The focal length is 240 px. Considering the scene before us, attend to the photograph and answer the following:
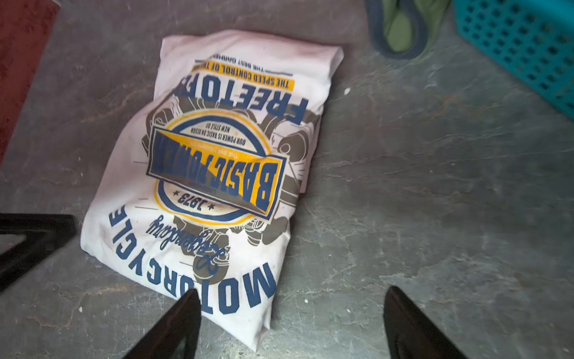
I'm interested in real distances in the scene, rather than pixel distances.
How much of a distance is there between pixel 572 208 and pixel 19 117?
835mm

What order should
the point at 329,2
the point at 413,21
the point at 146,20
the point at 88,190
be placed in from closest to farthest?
the point at 413,21, the point at 329,2, the point at 88,190, the point at 146,20

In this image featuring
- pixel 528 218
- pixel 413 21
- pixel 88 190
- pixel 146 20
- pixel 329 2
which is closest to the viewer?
pixel 528 218

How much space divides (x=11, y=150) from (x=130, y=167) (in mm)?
373

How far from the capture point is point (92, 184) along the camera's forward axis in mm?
377

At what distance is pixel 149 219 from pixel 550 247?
364mm

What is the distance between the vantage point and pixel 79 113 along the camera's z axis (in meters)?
0.43

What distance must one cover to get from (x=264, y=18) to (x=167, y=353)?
1.166ft

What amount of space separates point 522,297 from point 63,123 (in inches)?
25.65

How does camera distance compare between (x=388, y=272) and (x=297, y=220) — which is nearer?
(x=388, y=272)

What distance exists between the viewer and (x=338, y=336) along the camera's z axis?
0.22 m

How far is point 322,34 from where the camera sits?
287 mm

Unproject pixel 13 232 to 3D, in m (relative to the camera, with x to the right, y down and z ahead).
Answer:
(-0.177, 0.032, 0.162)

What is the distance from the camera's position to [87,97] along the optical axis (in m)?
0.43

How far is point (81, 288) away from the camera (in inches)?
13.43

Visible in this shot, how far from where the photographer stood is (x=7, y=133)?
531mm

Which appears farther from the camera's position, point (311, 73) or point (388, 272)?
point (311, 73)

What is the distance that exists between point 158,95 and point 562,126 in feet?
1.45

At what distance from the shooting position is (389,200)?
225 mm

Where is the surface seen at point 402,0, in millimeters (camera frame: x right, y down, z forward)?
(109, -158, 221)

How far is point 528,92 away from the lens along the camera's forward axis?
200 mm

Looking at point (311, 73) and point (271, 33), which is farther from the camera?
point (271, 33)

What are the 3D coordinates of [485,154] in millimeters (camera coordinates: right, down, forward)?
(168, -20, 204)
